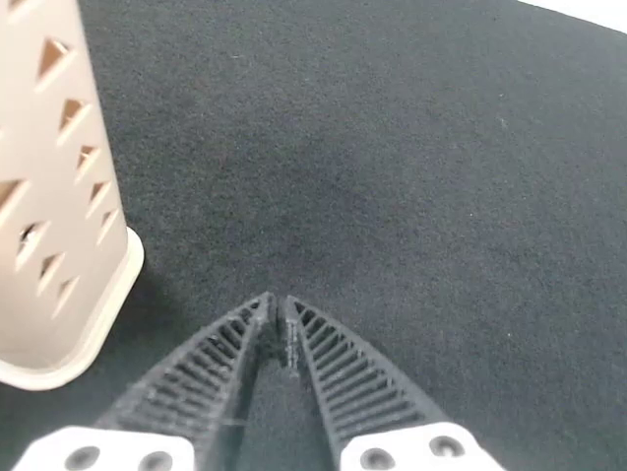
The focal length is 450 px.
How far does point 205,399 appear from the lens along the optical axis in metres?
0.091

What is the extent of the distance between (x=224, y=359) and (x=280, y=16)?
0.275 m

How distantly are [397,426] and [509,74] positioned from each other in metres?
0.330

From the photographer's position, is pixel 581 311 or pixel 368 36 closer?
pixel 581 311

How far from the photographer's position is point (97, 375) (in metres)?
0.176

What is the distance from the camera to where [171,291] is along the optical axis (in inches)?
7.81

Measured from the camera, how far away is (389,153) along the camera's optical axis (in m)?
0.270

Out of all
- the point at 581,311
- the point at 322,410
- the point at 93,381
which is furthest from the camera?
the point at 581,311

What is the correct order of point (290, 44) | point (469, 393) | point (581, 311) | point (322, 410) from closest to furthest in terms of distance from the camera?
point (322, 410), point (469, 393), point (581, 311), point (290, 44)

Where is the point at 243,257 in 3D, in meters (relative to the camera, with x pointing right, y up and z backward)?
(-0.033, -0.011, -0.213)

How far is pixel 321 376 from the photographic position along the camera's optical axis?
100mm

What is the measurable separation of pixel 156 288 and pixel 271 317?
0.090 metres

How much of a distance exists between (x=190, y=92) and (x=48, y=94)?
0.167 meters

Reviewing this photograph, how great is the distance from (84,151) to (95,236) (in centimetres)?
3.4

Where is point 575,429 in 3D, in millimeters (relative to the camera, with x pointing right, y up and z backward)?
(120, -89, -209)

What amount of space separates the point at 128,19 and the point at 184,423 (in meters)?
0.268

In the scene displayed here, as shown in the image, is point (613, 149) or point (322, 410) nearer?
point (322, 410)

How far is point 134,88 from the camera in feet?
0.813

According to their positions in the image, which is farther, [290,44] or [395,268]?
[290,44]

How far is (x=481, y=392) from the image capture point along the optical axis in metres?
0.207

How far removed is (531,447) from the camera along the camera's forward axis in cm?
20.0

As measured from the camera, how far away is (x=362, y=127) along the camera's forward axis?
275 mm

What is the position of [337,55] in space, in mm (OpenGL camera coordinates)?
(16, 123, -305)
